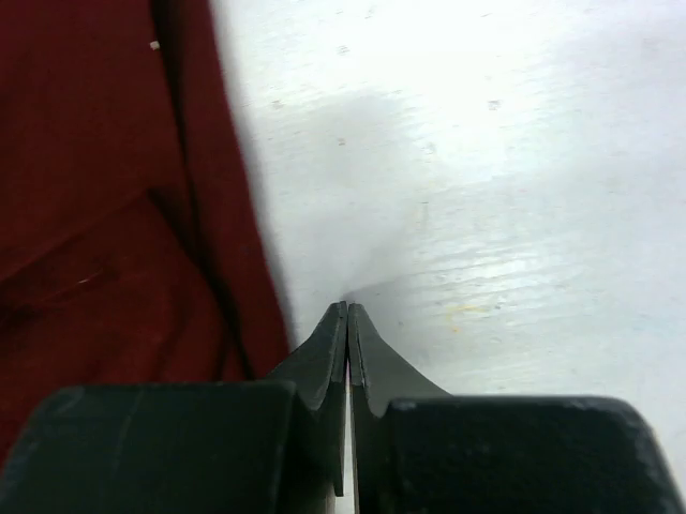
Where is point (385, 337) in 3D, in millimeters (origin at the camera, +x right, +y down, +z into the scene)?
(13, 28, 158)

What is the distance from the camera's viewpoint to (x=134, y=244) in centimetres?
13.7

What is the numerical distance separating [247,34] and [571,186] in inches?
4.62

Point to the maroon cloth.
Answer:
(98, 214)

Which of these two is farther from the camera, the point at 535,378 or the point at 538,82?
the point at 535,378

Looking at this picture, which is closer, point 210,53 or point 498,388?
point 210,53

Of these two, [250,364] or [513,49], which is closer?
[513,49]

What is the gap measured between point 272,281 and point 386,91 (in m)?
0.075

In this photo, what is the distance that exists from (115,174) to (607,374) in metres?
0.191

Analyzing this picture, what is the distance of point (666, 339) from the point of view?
15.7cm

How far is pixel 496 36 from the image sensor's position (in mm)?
130

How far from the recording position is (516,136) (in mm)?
138

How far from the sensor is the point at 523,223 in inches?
5.74

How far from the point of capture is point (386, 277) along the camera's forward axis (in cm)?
15.2

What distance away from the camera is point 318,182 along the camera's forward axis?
143mm

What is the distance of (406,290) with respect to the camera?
153mm

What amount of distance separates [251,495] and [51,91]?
0.148m

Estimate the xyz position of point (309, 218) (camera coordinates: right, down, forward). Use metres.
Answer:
(-0.015, -0.015, 0.146)
